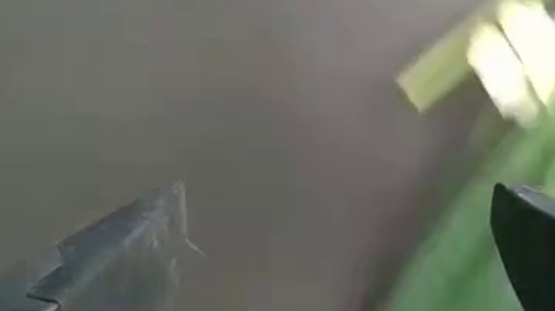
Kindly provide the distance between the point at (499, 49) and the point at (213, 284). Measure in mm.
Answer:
~136 millimeters
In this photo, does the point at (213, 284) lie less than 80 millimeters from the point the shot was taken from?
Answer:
No
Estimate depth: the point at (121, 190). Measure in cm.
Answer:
Around 17 centimeters.
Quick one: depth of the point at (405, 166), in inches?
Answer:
It's about 7 inches away.
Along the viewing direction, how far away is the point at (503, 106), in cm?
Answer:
18 centimeters or so.
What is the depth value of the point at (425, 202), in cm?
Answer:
Its depth is about 18 centimeters.
